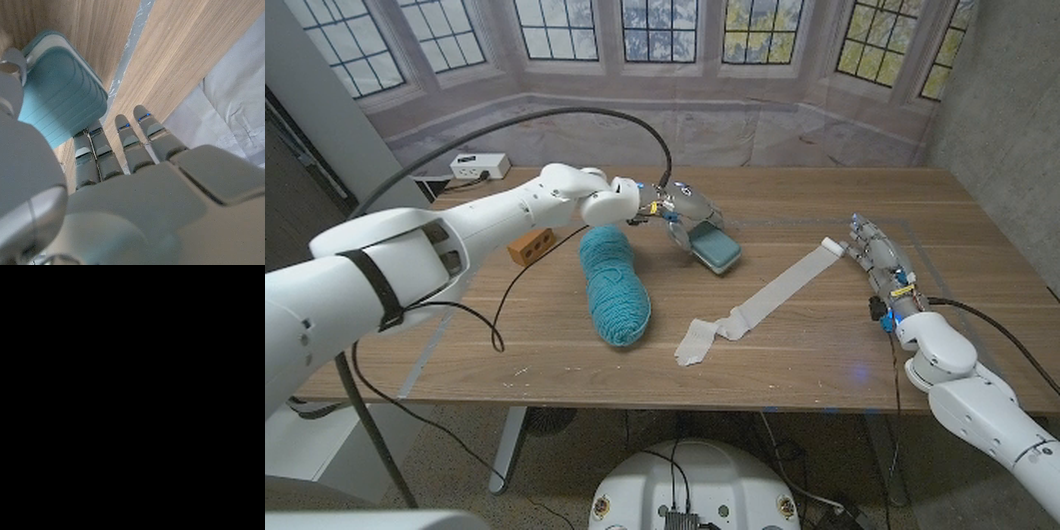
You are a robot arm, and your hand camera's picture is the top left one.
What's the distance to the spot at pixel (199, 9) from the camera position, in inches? 9.9 inches
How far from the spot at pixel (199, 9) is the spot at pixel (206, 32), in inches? 2.4 inches
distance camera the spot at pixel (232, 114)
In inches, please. 17.3 inches
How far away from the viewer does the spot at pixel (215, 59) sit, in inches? 16.3 inches
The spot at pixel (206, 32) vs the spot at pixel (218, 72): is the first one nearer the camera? yes
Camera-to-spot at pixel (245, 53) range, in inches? 15.6 inches
